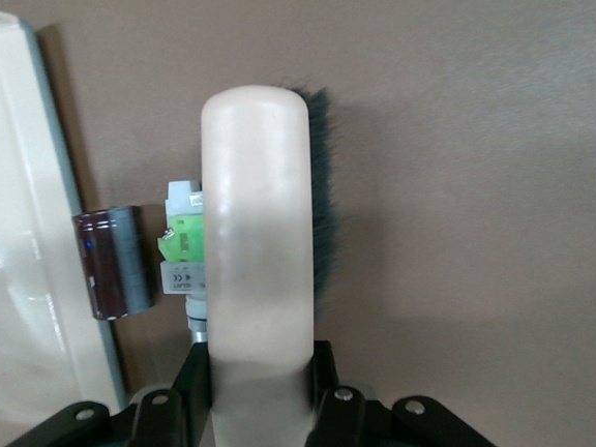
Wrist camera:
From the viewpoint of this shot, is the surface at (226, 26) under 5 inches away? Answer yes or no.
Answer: no
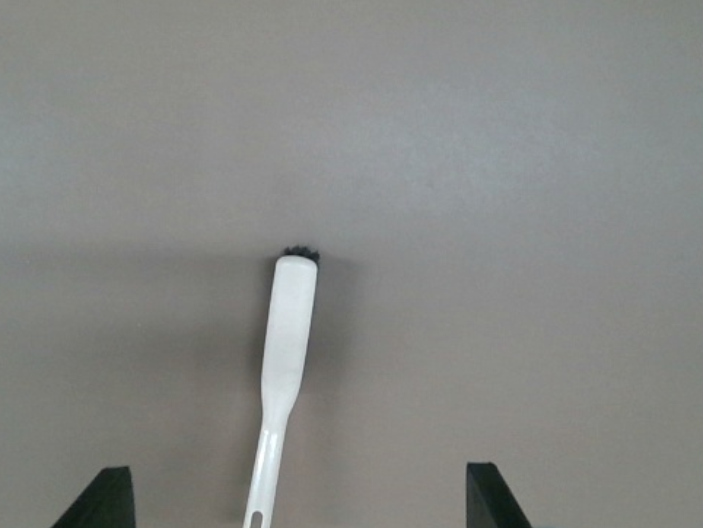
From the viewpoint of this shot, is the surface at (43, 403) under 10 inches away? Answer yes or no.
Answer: no
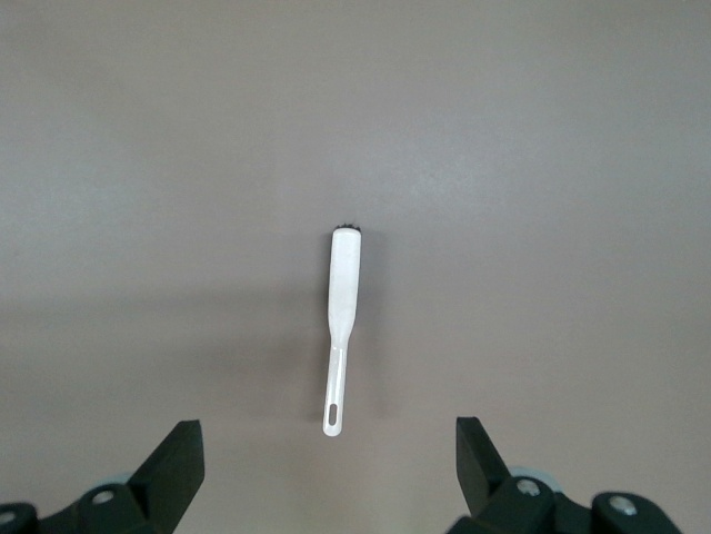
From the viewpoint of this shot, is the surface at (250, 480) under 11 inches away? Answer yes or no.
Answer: no
